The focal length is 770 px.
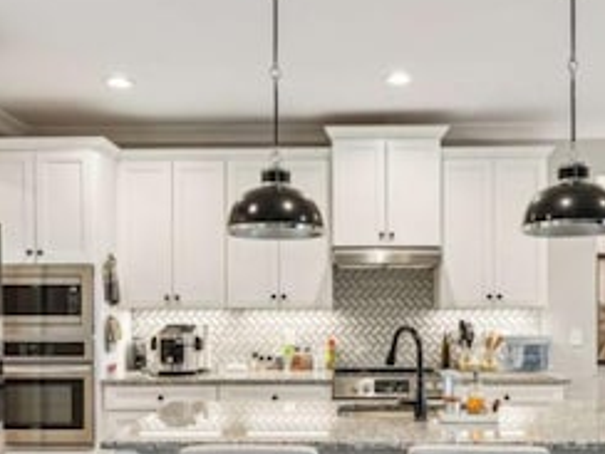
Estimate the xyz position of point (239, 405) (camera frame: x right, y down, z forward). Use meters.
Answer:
(-0.30, 0.85, 3.60)

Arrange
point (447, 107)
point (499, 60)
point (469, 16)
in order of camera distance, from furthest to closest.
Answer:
point (447, 107) → point (499, 60) → point (469, 16)

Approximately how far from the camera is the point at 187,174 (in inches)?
216

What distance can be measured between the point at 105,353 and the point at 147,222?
0.98m

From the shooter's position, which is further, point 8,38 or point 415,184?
point 415,184

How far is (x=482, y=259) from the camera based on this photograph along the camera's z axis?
532 cm

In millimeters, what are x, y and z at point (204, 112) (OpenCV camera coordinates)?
(-667, -766, 5394)

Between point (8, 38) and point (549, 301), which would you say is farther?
point (549, 301)

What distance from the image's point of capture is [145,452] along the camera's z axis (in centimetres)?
269

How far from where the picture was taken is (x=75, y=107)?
207 inches

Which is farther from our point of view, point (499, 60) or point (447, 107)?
point (447, 107)

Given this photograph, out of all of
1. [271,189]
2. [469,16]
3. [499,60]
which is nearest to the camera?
[271,189]

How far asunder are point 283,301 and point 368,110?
142 cm

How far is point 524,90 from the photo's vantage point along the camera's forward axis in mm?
4840

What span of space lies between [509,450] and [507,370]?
10.2 ft

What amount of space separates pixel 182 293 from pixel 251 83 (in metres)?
1.60

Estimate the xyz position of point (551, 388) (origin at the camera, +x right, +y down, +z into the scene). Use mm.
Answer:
(1649, 1072, 5008)

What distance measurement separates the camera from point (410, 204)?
530 centimetres

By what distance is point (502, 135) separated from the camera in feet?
18.7

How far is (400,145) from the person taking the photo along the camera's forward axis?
17.5ft

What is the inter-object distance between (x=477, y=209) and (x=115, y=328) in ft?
8.58

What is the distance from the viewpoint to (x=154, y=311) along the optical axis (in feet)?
18.4

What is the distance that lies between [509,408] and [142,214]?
2993mm
